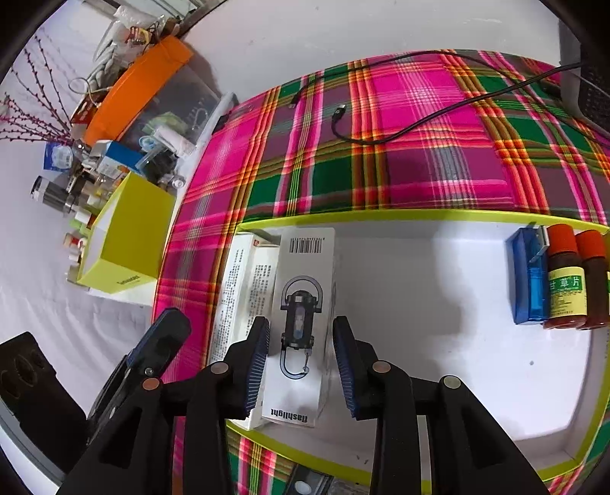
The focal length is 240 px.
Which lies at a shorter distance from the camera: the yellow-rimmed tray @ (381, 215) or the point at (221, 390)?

The point at (221, 390).

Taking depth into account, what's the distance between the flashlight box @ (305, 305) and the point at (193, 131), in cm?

44.3 cm.

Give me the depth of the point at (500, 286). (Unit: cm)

10.3 cm.

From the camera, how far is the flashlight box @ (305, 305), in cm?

11.6 cm.

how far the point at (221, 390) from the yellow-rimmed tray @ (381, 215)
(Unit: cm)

11.7 cm.

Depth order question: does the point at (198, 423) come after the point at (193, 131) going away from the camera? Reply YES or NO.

NO.

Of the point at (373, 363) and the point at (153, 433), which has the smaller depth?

The point at (153, 433).

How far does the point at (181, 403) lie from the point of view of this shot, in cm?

6.2 cm.

